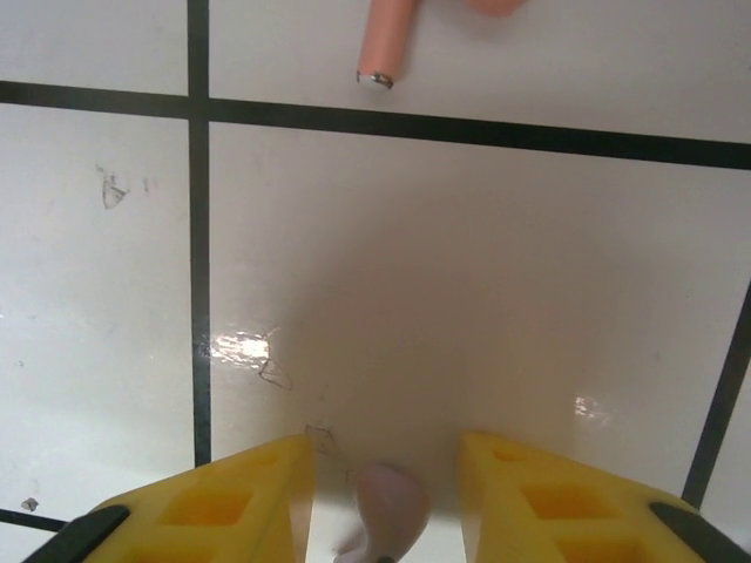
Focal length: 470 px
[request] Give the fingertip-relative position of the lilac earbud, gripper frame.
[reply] Right: 0.1in, then down: 0.4in, then back: 0.3in
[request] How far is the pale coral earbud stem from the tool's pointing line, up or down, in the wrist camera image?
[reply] Up: 2.9in
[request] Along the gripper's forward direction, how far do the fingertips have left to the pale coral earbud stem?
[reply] 0.5in
